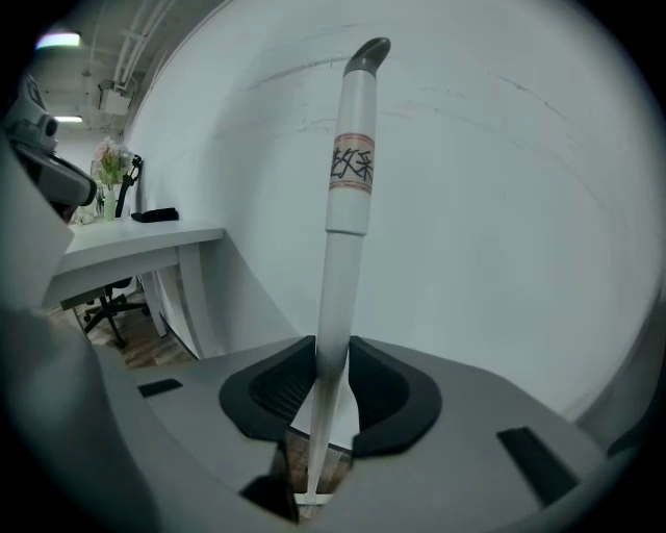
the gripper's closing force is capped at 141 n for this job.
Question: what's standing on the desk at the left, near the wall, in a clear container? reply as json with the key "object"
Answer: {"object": "flowers"}

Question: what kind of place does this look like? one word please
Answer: office

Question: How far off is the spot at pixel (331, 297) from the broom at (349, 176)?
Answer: 64 mm

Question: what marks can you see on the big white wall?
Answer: dark scuffs and scratches

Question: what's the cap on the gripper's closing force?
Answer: the closing force is capped at 141 n.

